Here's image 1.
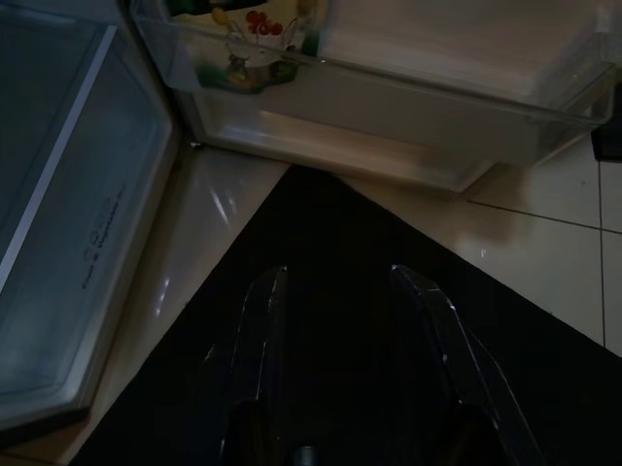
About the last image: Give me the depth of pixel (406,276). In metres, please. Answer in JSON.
{"answer_m": 0.095}
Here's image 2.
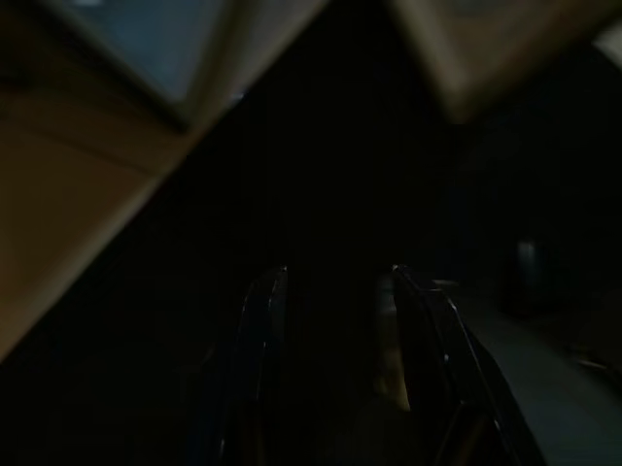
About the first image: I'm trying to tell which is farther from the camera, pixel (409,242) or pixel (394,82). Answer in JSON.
{"answer": "pixel (409,242)"}
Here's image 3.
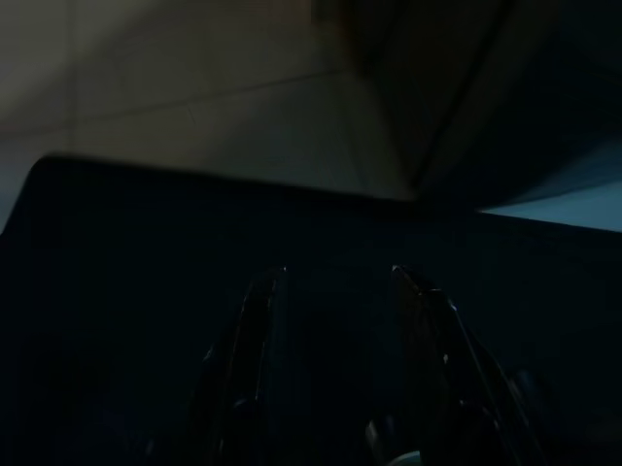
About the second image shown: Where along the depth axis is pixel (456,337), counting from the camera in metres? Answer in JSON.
{"answer_m": 0.077}
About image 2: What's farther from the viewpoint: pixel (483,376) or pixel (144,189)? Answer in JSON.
{"answer": "pixel (144,189)"}
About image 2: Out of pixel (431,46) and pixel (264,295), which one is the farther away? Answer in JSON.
{"answer": "pixel (431,46)"}
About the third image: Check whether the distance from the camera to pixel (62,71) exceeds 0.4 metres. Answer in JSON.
{"answer": true}
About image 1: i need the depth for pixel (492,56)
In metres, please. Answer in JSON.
{"answer_m": 0.398}
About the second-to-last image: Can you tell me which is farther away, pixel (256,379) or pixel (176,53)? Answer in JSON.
{"answer": "pixel (176,53)"}
